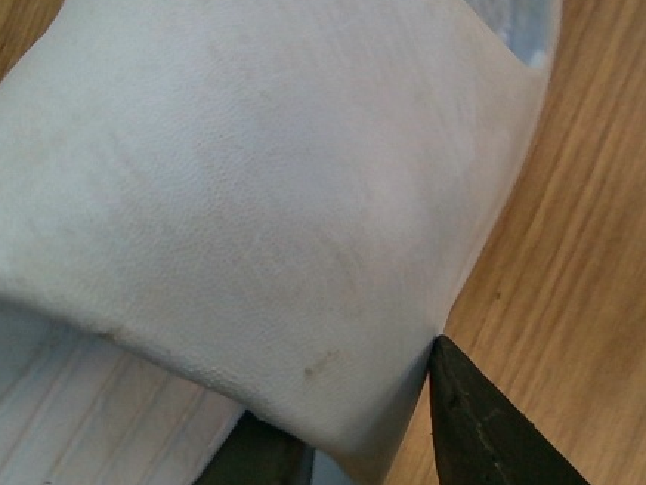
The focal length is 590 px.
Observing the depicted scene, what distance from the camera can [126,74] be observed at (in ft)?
0.236

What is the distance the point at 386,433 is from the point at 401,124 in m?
0.046

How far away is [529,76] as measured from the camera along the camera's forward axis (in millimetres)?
121

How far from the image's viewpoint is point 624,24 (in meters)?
0.145

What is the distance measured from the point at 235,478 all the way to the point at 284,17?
2.23 inches

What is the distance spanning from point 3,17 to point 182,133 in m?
0.090

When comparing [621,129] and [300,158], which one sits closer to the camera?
[300,158]

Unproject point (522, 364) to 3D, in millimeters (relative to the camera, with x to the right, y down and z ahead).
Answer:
(52, 32, 154)

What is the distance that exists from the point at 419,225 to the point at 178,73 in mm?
40

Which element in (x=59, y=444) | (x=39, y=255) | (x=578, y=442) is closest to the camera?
(x=39, y=255)

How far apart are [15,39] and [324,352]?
10.6cm

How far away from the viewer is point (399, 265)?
8.4cm

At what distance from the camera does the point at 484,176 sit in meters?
0.107

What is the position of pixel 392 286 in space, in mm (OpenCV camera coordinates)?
(10, 6, 84)

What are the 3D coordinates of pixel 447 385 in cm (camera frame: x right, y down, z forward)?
(1.7, 1.9, 8.1)

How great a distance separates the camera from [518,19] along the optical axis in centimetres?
12.1

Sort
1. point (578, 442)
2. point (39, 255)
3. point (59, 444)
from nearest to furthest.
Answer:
point (39, 255) < point (59, 444) < point (578, 442)

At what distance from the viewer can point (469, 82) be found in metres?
0.094

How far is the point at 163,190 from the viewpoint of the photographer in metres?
0.068

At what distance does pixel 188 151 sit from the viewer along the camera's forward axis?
69mm

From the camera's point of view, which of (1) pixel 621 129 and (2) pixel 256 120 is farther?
(1) pixel 621 129

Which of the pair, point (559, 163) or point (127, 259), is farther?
point (559, 163)

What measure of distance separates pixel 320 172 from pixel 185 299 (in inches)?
0.91
